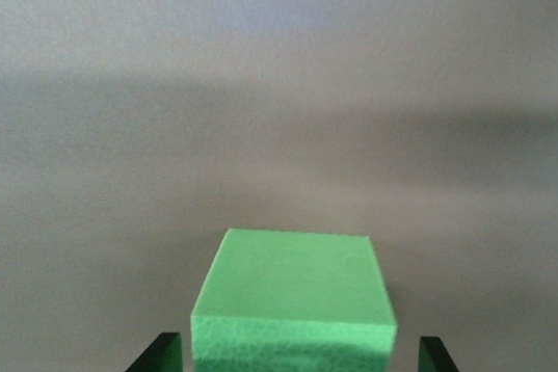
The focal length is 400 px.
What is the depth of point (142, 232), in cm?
16.5
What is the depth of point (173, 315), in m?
0.180
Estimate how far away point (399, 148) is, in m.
0.156
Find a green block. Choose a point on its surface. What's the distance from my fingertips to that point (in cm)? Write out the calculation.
Where the fingertips would meet: pixel (301, 356), depth ~ 16.4 cm
Green block: pixel (294, 326), depth ~ 11.6 cm
Forward = object depth - fingertip depth = 11.6 - 16.4 = -4.8 cm
Right of the fingertips ~ 0.1 cm
Down from the fingertips ~ -2.7 cm
Straight-line distance = sqrt(forward**2 + right**2 + down**2) = sqrt((-4.8)**2 + 0.1**2 + (-2.7)**2) = 5.5 cm
